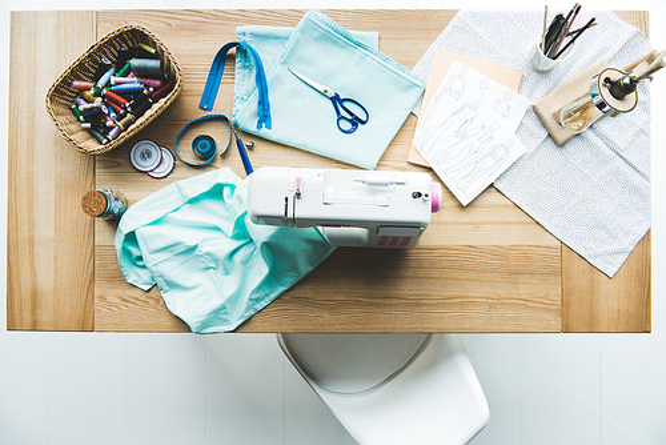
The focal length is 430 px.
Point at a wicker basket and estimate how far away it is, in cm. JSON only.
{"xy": [87, 72], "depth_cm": 99.2}
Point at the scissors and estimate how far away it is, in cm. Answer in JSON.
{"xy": [338, 105], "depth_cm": 102.5}
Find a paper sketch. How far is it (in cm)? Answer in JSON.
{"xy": [470, 131], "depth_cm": 101.5}
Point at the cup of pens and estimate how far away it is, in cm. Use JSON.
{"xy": [556, 41], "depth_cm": 95.1}
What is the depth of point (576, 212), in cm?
100.4
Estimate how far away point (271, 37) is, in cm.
102.3
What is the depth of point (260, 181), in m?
0.809
